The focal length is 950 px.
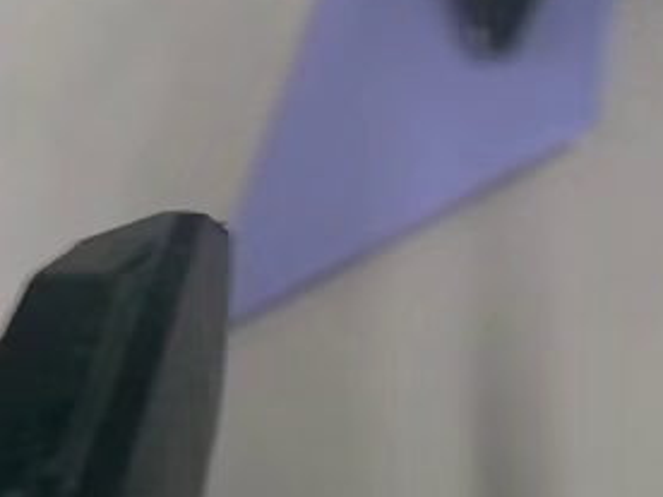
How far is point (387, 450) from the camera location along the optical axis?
188mm

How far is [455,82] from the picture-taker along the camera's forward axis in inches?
8.87

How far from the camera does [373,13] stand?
23.8 cm

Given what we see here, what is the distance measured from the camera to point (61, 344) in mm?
68

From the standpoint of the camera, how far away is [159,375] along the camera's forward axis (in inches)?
2.70

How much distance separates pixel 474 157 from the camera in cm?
21.5

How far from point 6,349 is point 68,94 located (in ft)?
0.59

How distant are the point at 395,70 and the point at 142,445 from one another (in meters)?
0.18

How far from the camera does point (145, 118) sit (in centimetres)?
23.0

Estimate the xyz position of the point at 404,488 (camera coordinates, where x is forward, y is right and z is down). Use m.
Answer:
(0.184, 0.014, 0.045)

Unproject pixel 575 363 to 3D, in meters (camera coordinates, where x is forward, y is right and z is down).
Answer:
(0.193, 0.050, 0.023)

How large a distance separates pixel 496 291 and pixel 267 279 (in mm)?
49

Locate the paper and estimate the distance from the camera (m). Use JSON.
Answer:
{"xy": [419, 99], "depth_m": 0.224}

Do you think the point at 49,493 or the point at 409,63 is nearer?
the point at 49,493

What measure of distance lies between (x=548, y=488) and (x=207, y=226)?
117mm

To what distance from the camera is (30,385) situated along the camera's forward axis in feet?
0.21

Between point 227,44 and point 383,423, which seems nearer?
point 383,423
